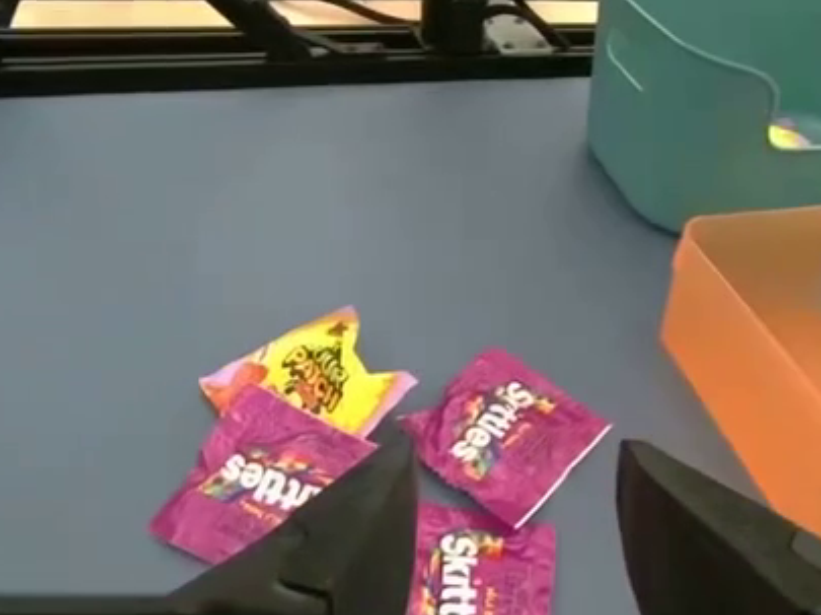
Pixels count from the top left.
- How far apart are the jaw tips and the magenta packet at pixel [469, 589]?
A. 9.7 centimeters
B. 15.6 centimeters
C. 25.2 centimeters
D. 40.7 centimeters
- B
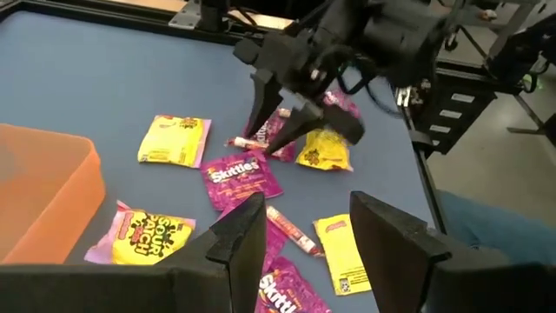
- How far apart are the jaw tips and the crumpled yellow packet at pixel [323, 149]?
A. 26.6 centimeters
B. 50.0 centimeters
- A
